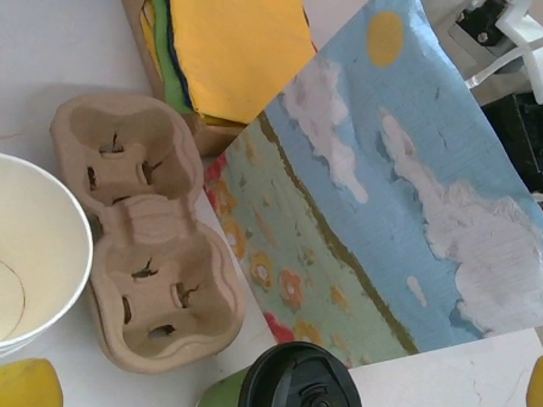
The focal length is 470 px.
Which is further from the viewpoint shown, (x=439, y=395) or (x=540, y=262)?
(x=439, y=395)

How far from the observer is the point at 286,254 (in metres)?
0.380

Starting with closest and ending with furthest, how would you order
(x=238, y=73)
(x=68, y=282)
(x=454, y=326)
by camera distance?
(x=68, y=282) < (x=454, y=326) < (x=238, y=73)

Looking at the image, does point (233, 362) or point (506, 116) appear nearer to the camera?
point (506, 116)

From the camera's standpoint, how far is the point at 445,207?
10.46 inches

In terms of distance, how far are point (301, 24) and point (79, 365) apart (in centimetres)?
43.6

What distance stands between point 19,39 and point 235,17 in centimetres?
20.5

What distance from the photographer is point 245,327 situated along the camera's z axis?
413 mm

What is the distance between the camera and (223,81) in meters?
0.438

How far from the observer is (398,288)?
0.999 ft

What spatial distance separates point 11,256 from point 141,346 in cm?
10.3

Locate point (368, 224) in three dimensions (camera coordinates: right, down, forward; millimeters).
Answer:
(64, 14, 307)

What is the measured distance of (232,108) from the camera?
1.413 feet

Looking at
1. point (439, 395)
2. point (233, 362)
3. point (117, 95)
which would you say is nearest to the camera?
point (117, 95)

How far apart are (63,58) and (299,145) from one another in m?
0.242

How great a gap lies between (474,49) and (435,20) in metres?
0.033

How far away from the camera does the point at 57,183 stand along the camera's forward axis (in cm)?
22.6

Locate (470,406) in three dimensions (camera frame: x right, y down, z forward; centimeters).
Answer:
(23.2, 23.6, 53.2)

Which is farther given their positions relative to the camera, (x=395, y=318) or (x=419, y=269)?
(x=395, y=318)

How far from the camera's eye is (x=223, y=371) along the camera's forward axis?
0.385 meters

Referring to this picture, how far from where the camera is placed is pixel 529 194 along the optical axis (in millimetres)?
232

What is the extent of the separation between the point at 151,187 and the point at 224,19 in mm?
200

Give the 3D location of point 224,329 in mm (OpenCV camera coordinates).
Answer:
(-34, 91, 338)
